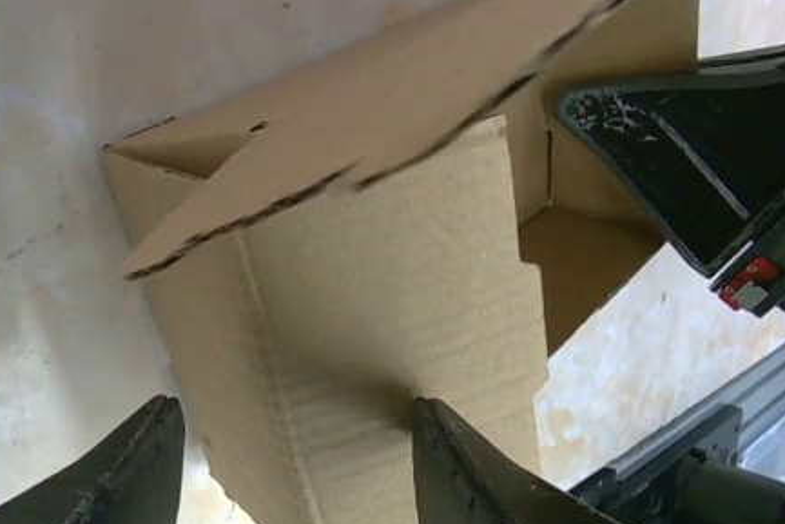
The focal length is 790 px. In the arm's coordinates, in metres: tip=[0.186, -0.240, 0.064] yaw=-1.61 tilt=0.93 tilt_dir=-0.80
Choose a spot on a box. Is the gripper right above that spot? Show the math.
Box: pixel (397, 289)
Going straight down, the gripper lands at: (295, 417)
Offset right in the image ~ 0.012 m
Offset up in the image ~ 0.025 m
Image right, in the arm's axes = (cos(yaw), sin(yaw)) = (cos(-1.61), sin(-1.61)) = (-0.039, -0.999)
Image up, in the arm's axes = (-sin(yaw), cos(yaw)) = (0.999, -0.039)
Move = offset right * image right + offset up * image up = 0.012 * (-0.039, -0.999) + 0.025 * (0.999, -0.039) = (0.025, -0.013) m
New position = tip + move = (0.186, -0.240) + (0.025, -0.013) = (0.211, -0.253) m
Distance to move = sqrt(0.025**2 + (-0.013)**2) = 0.028 m
Lined up (within 0.02 m)? 0.028 >= 0.02, so no
